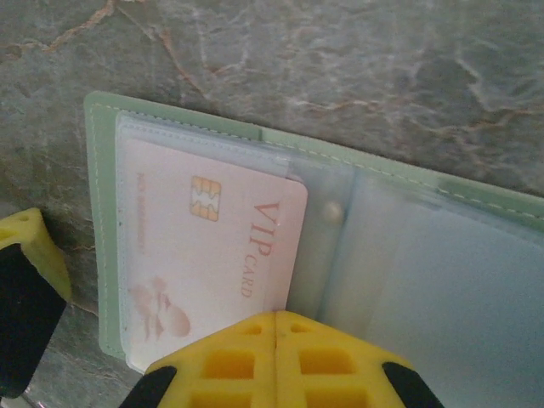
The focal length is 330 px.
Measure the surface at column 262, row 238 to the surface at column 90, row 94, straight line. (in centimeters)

approximately 7.9 cm

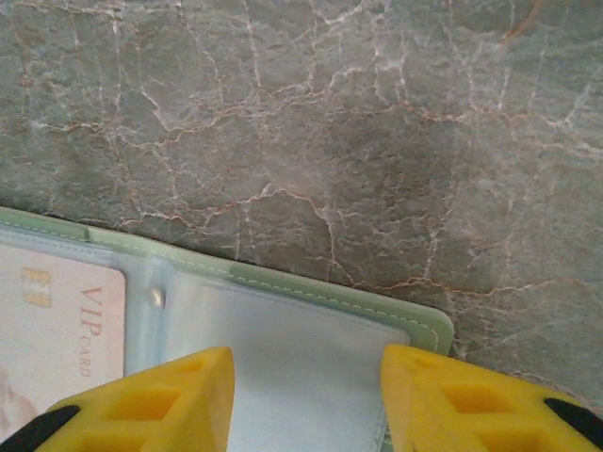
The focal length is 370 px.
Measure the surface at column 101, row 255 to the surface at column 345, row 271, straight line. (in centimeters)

approximately 7.0 cm

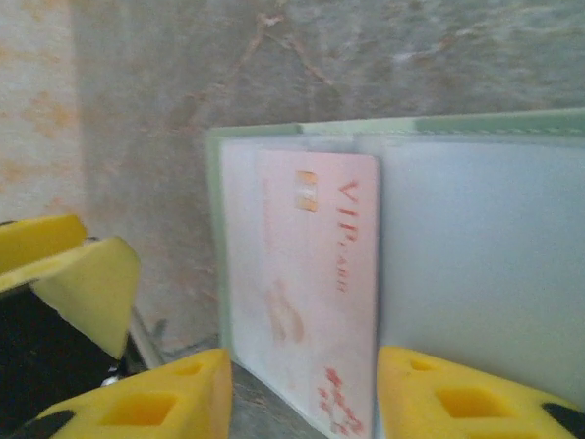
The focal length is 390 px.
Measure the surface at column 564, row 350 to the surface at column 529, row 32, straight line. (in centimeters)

approximately 5.9 cm

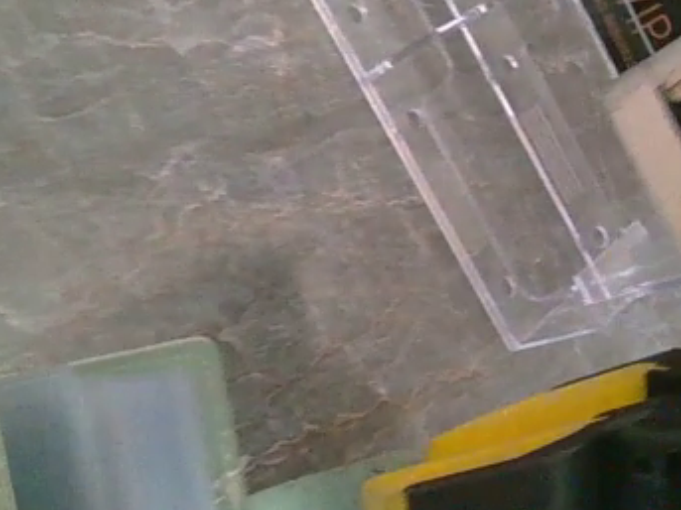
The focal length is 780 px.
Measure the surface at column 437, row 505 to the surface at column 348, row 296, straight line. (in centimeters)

approximately 9.1 cm

